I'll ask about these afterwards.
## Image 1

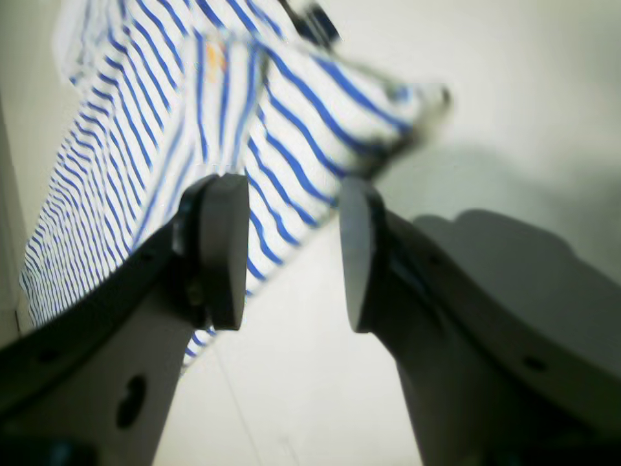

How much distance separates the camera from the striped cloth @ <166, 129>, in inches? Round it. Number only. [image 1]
12
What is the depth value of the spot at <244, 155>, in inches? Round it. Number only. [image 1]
10
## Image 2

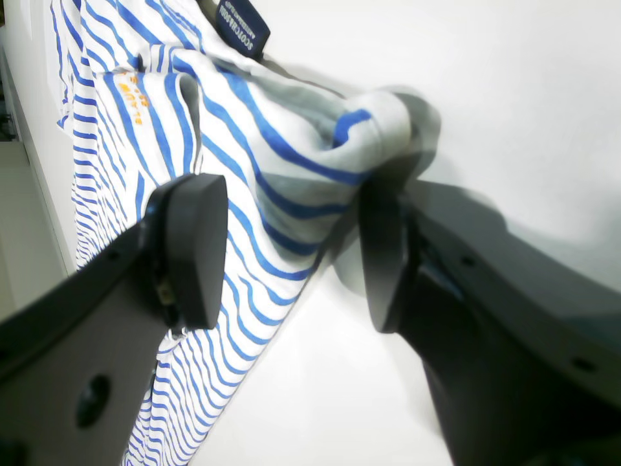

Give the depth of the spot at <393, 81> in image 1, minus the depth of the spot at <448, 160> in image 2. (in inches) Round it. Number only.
3
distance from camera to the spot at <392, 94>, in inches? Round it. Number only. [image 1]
7
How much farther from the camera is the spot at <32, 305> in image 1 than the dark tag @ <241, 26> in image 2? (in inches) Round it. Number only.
18
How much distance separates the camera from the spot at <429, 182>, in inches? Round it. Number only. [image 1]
7
